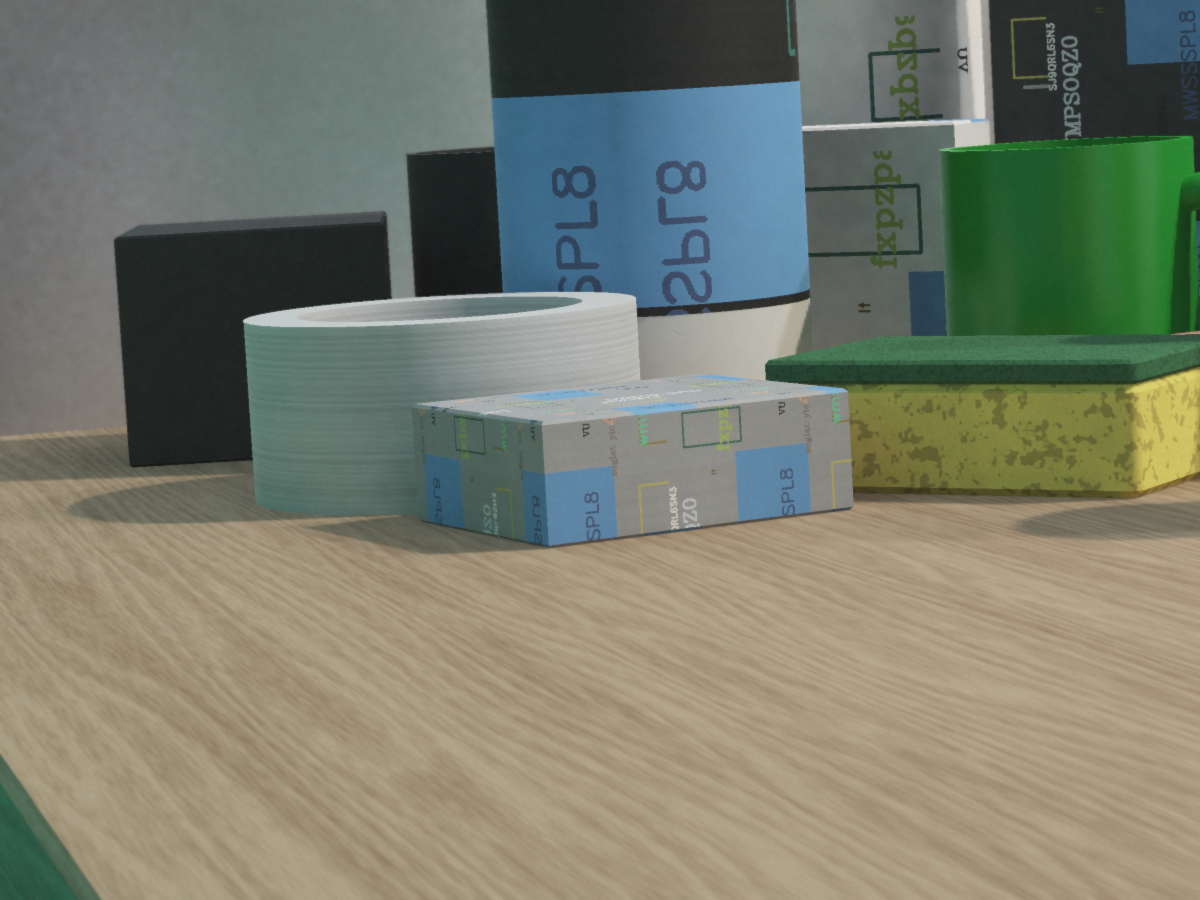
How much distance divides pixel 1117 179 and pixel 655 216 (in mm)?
127

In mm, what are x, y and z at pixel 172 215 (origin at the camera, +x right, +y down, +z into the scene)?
(-548, -301, 4603)

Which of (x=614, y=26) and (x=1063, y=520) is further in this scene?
(x=614, y=26)

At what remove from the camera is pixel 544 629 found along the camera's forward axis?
711 mm

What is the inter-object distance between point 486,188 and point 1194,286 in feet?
0.744

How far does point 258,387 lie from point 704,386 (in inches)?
4.81

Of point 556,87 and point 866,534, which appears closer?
point 866,534

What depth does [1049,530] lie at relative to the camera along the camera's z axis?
0.811m

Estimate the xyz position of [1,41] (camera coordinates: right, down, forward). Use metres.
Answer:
(-0.763, -0.520, 4.572)

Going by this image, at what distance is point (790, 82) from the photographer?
1.008 m

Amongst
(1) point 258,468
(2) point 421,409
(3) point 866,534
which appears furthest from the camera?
(1) point 258,468

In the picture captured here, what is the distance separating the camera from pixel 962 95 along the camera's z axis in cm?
116.3

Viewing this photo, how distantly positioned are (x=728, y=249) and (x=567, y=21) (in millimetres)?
77

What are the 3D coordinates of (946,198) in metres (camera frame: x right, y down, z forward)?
(0.097, -0.071, 1.006)

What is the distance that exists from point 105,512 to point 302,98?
12.094ft

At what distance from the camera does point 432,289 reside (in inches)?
43.99

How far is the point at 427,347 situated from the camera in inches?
35.39

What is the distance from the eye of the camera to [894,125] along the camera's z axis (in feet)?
3.541

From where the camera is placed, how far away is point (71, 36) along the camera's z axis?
4.574 metres

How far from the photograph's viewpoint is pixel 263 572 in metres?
0.815

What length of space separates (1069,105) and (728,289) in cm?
15.9

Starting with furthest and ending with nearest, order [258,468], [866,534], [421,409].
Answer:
[258,468] → [421,409] → [866,534]

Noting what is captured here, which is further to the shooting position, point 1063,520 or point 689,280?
point 689,280
